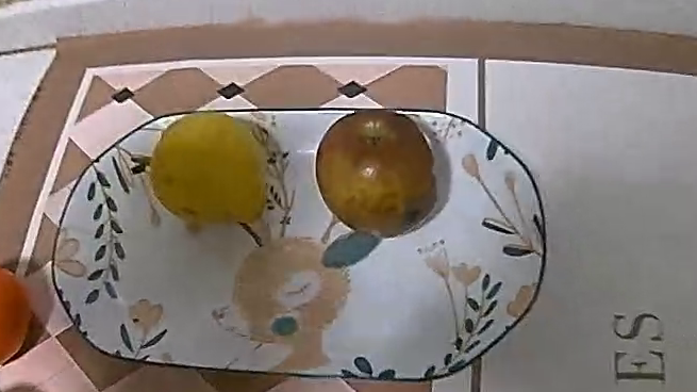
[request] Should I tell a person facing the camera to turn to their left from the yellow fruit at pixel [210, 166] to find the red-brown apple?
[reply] Yes
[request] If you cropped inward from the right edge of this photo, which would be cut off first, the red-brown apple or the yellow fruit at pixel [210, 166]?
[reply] The red-brown apple
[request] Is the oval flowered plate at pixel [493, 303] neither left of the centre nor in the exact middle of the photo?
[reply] Yes
